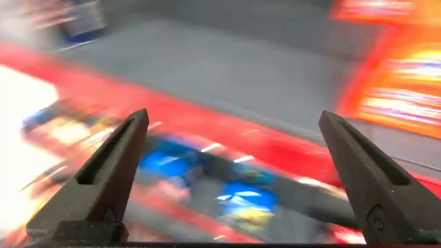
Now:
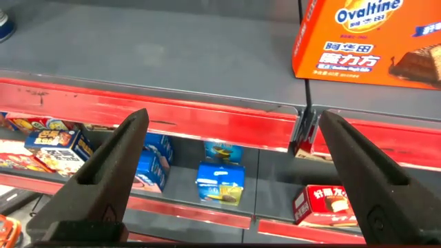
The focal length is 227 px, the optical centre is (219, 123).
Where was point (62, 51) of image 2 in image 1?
[139, 55]
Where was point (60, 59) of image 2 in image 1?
[137, 62]
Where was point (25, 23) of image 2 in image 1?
[114, 27]
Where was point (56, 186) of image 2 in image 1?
hidden
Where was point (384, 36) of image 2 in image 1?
out of view
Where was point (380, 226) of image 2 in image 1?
on the gripper
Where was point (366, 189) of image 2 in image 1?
on the gripper
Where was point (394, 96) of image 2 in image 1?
out of view
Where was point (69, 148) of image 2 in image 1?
hidden
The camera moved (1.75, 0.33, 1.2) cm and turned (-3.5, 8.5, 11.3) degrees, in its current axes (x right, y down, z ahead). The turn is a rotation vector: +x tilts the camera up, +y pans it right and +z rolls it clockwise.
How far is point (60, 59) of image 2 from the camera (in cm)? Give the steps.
Match in image 1: (137, 62)
Lens distortion: small
With the camera's turn undone = (137, 62) rotated by (3.5, -8.5, -11.3) degrees = (82, 64)
Shift in x = 82 - 60 = 22 px
Pixels from centre = 82 - 219 = -137 px
Depth = (focal length * move right - pixels from centre * move ahead) / shift = (227 * 1.75 - (-137) * 1.2) / 22 = (397.25 - (-164.4)) / 22 = 561.65 / 22 = 25.5 cm
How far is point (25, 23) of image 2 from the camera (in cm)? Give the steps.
Match in image 1: (114, 27)
Lens distortion: small
With the camera's turn undone = (114, 27) rotated by (3.5, -8.5, -11.3) degrees = (45, 29)
Shift in x = 45 - 25 = 20 px
Pixels from centre = 45 - 219 = -174 px
Depth = (focal length * move right - pixels from centre * move ahead) / shift = (227 * 1.75 - (-174) * 1.2) / 20 = (397.25 - (-208.8)) / 20 = 606.05 / 20 = 30.3 cm
